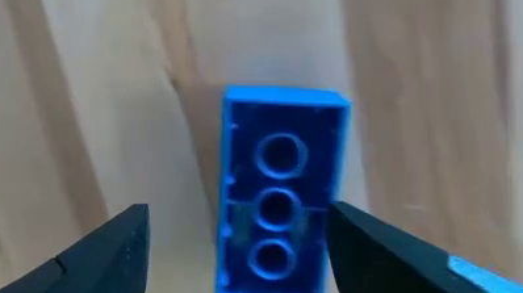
required lateral move for the blue block @ (280, 220): right
tool tip to the blue block @ (280, 220) along axis: 1.2 cm
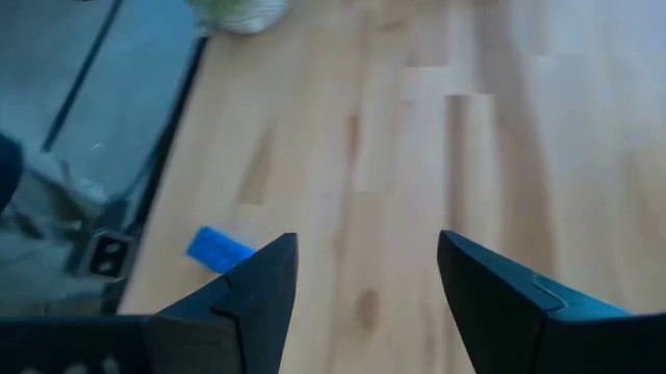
required lateral move for the blue block: left
tool tip to the blue block along axis: 18.1 cm
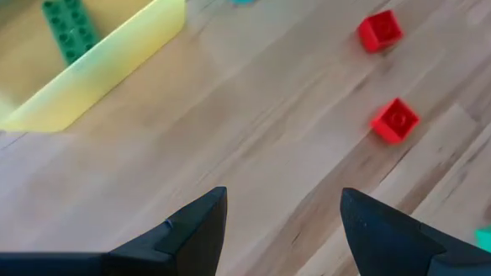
required lateral move for the green block: left
tool tip to the green block along axis: 15.7 cm
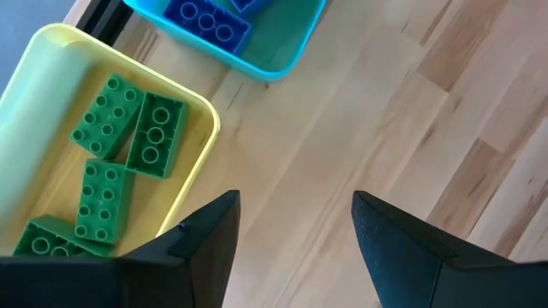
required lateral move for the yellow bin @ (201, 129): left
tool tip to the yellow bin @ (201, 129) along axis: 13.7 cm
